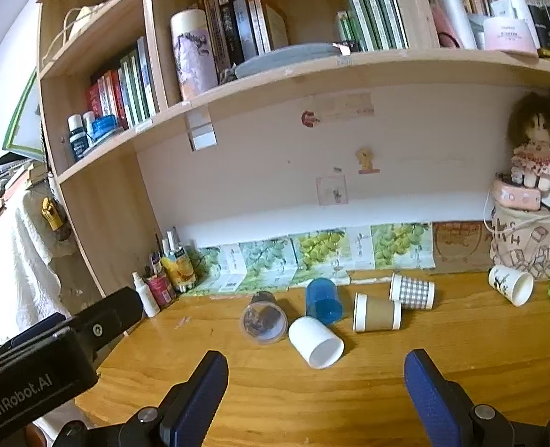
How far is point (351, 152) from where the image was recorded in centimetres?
63.7

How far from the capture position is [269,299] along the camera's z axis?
1.845 ft

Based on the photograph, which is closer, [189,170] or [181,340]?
[181,340]

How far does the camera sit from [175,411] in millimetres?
71

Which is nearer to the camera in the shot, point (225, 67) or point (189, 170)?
point (225, 67)

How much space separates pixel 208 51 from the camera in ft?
1.337

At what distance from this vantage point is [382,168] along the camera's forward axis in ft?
2.058

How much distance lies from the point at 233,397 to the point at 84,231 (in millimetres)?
529

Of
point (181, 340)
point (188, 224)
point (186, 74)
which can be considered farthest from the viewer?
point (188, 224)

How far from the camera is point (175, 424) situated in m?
0.066

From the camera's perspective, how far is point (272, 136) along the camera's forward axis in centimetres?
68.1

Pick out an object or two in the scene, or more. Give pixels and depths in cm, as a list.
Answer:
- doll (539, 158): 39.9 cm
- brown-sleeved paper cup (376, 313): 45.1 cm
- blue cup (323, 299): 52.2 cm
- checked cup (413, 292): 47.6 cm
- wooden desk (360, 396): 35.0 cm
- white printed cup (511, 285): 40.0 cm

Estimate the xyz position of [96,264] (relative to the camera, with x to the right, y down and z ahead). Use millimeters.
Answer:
(-457, 79, 635)

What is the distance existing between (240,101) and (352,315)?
1.493 ft

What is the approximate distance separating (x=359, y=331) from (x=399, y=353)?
8.5 centimetres

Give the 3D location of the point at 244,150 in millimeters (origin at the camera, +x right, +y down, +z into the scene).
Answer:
(-78, -183, 714)

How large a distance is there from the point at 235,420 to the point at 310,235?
1.588 ft

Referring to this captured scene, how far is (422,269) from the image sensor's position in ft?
2.044
